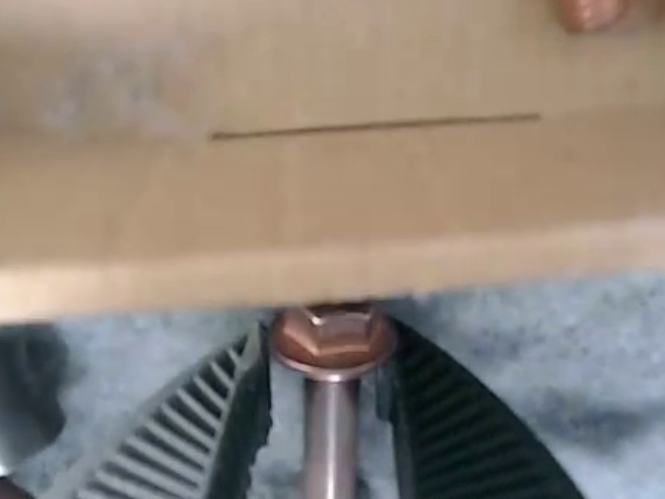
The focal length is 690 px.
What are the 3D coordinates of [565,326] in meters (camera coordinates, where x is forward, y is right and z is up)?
(0.125, 0.043, -0.014)

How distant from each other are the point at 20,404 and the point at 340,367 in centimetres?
5.5

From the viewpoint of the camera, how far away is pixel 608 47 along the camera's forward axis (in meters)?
0.10

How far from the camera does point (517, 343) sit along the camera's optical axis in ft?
0.42

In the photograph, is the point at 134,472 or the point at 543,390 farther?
the point at 543,390

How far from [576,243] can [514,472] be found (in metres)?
0.03

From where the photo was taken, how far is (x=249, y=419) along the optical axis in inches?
4.18

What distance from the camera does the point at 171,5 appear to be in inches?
3.82

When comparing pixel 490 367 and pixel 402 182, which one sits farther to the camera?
pixel 490 367

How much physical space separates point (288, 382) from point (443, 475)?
0.137ft

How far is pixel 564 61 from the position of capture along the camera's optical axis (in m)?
0.10

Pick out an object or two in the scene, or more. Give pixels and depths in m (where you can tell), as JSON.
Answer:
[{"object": "cardboard box", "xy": [317, 228]}, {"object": "copper bolt", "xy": [332, 434], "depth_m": 0.117}]

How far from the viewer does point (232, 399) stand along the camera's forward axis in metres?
0.10

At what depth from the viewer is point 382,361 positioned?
0.364ft

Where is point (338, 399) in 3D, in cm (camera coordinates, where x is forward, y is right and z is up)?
(11.4, 0.1, -2.5)

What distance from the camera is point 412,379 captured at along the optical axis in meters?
0.11

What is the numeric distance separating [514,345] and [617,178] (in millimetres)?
50
